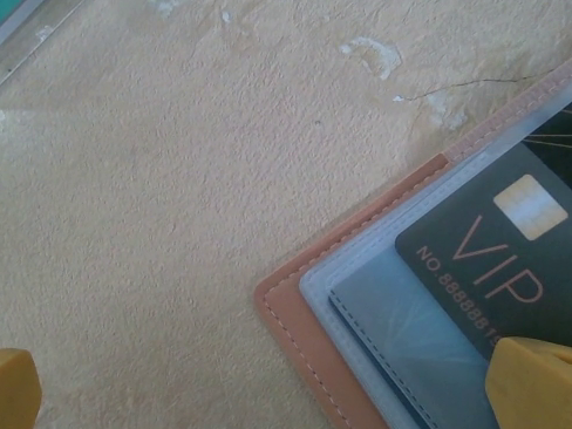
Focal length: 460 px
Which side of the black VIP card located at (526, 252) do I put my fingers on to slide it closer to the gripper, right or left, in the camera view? right
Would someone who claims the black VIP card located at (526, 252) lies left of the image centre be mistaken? yes
